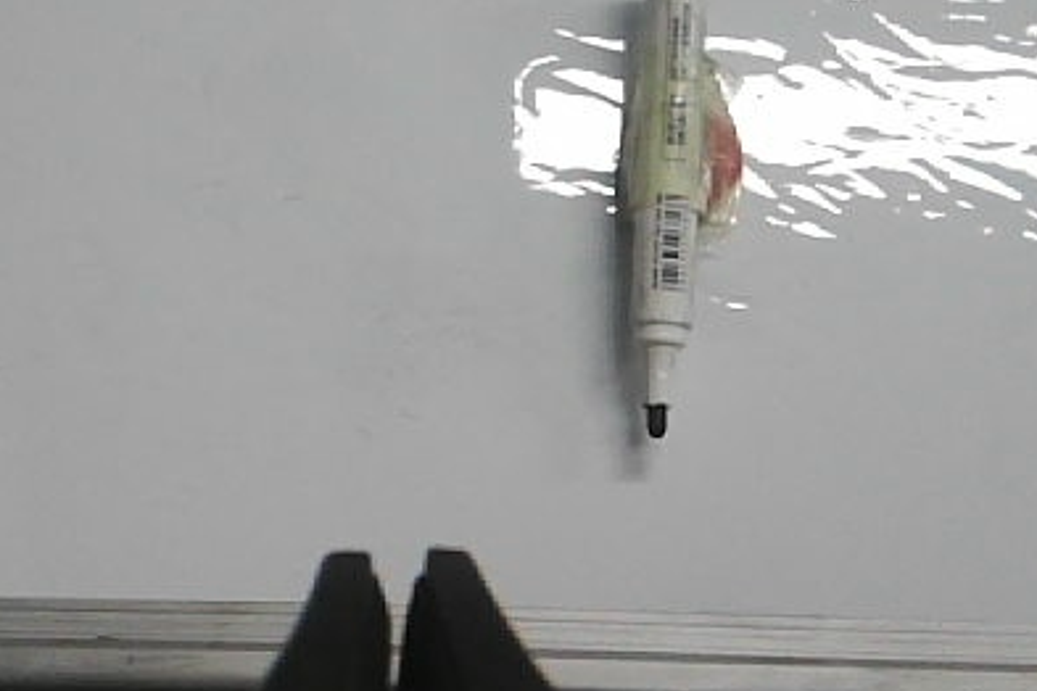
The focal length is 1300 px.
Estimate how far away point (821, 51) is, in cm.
35.2
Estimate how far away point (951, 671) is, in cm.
29.5
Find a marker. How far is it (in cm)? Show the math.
Position in the image: (671, 77)
Endpoints: (623, 164), (702, 169)
Size in pixels = √((702 - 623)² + (169 - 164)²) = 79 px
Real size ≈ 2.0 cm
Distance from the camera = focal length × real size / size in pixels = 1300 × 2.0 / 79 = 32.9 cm
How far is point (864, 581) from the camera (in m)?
0.304
